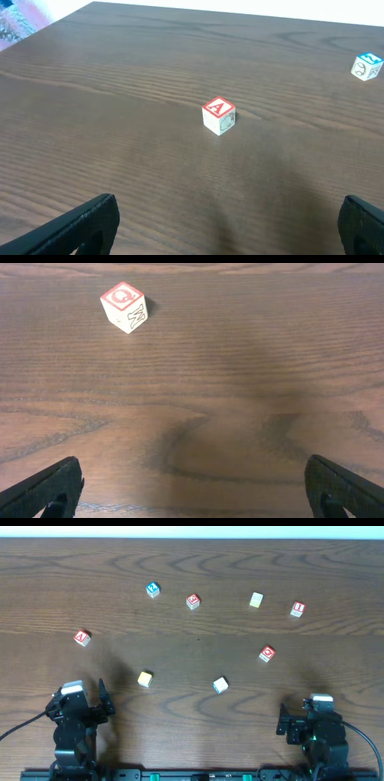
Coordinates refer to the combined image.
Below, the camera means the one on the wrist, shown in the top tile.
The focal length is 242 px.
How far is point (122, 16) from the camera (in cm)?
57.0
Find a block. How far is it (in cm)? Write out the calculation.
Position in the image: (218, 115)
Endpoints: (208, 102), (229, 128)
Size in pixels = sqrt((229 - 208)**2 + (128 - 102)**2) = 33 px
Physical size ~ 4.1 cm
Depth = focal length * physical size / size in pixels = 242 * 4.1 / 33 = 30.1 cm
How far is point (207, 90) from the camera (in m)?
0.363
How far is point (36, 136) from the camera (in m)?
0.302
